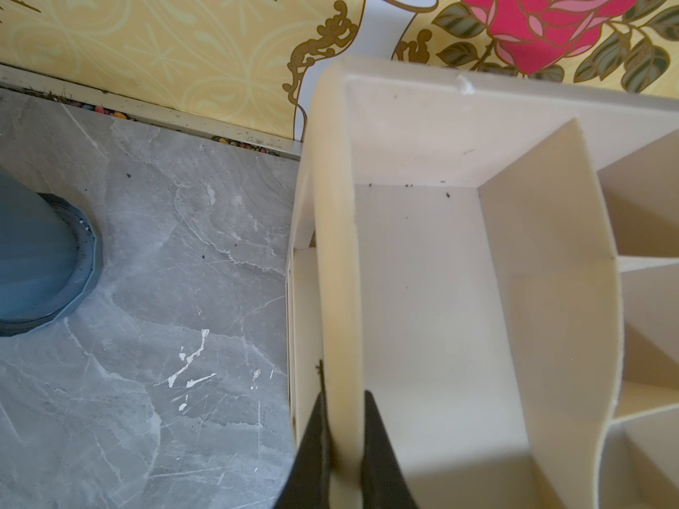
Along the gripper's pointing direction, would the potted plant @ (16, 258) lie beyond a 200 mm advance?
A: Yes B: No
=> B: No
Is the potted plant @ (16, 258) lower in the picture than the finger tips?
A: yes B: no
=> B: no
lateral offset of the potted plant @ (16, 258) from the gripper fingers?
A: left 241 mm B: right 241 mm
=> A: left 241 mm
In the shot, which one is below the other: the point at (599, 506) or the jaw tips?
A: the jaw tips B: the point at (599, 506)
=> B: the point at (599, 506)
